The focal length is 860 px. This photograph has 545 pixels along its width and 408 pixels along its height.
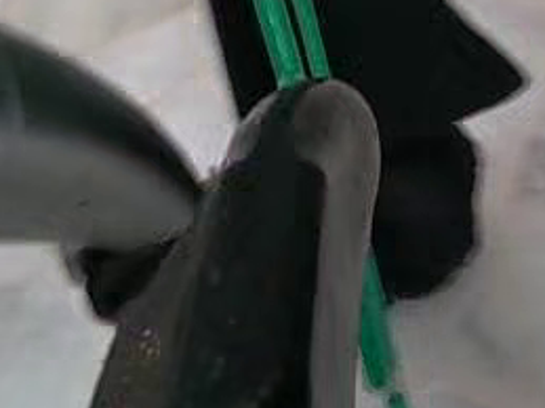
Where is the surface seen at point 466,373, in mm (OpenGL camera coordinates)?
(179, -157, -766)

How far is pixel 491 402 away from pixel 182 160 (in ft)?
1.39

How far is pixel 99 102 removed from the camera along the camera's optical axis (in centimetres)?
40.2

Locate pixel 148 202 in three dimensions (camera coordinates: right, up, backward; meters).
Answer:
(-0.060, 0.001, -0.443)

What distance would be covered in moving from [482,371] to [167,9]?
565 millimetres

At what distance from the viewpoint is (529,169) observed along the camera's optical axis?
826 millimetres

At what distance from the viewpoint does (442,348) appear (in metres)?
0.78

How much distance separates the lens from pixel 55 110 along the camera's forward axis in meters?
0.38

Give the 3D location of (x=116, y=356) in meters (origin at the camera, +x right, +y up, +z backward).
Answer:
(-0.015, -0.015, -0.088)

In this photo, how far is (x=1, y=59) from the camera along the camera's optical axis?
357 millimetres

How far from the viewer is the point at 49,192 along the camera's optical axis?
1.279 feet

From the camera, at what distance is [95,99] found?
400 mm

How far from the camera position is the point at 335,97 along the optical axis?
0.09 metres

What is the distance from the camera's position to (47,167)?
378 millimetres
